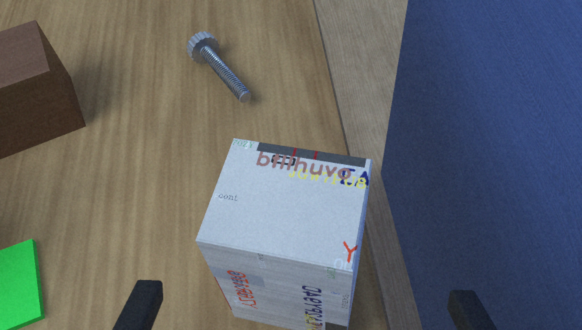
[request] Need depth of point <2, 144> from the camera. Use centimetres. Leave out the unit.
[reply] 33.0
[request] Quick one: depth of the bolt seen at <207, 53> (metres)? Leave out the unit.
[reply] 0.363
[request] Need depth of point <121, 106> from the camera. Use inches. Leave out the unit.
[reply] 14.2
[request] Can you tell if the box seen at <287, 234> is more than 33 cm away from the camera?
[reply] No
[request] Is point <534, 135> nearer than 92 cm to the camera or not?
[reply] Yes
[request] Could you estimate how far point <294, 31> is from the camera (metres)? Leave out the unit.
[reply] 0.394
